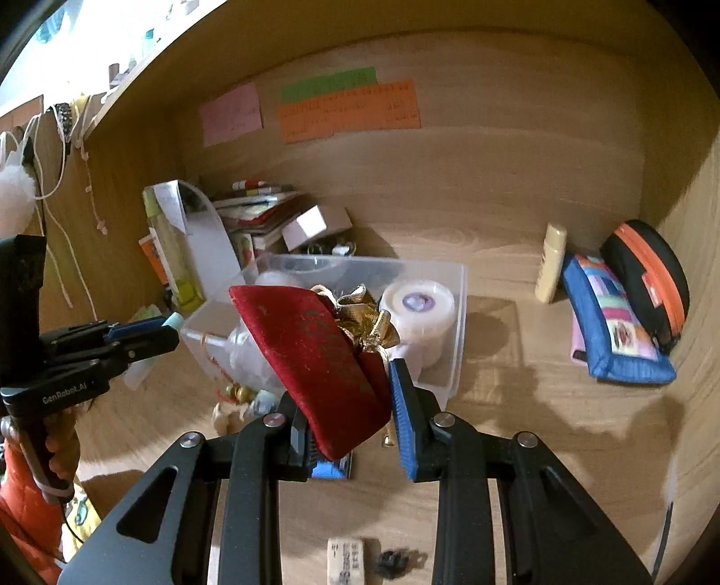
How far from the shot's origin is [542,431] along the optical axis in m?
0.18

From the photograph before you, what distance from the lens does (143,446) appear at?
20.3 cm

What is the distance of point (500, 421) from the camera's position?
19.6 cm

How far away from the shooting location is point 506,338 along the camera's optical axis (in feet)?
0.90

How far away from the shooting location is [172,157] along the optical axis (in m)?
0.42

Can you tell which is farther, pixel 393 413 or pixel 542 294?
pixel 542 294

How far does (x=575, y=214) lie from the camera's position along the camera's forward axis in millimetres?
264

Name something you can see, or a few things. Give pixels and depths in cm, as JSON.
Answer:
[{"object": "red velvet pouch", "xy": [311, 360], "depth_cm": 9.3}]

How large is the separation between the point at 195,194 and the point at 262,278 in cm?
14.4

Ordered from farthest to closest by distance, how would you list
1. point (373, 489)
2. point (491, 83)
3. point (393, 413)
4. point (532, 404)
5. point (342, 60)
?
point (342, 60), point (491, 83), point (532, 404), point (373, 489), point (393, 413)

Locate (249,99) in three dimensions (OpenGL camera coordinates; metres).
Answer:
(-0.169, 0.317, -0.334)

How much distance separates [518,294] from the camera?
329 millimetres

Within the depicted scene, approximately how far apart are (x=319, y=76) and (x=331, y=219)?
210 millimetres

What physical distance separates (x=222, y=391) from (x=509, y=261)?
1.302ft

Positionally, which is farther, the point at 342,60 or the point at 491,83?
the point at 342,60

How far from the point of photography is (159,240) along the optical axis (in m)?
0.34

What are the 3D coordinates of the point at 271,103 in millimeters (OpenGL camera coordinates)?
(-127, 296, -330)

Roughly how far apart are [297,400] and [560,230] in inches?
12.58
